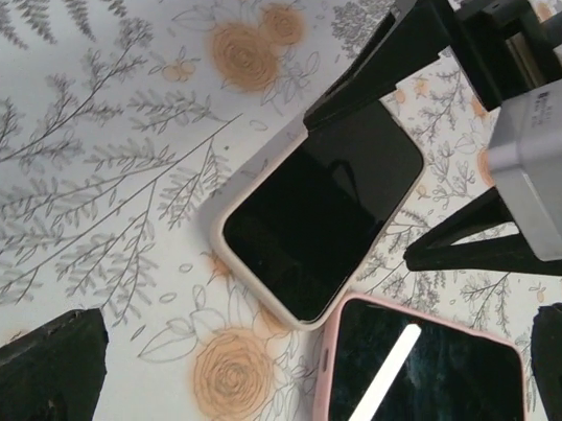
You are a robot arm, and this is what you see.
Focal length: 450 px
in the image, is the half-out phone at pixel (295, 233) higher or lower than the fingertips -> In the image, the half-out phone at pixel (295, 233) appears higher than the fingertips.
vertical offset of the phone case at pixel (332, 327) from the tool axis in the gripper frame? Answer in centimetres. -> The gripper should go 10.0cm down.
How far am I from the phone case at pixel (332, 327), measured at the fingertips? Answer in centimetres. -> roughly 14.5cm
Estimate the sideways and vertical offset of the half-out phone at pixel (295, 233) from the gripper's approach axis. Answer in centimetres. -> Shift 1.0cm left and 5.9cm down.
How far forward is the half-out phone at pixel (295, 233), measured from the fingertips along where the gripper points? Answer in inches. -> Roughly 5.1in ahead of the tips.
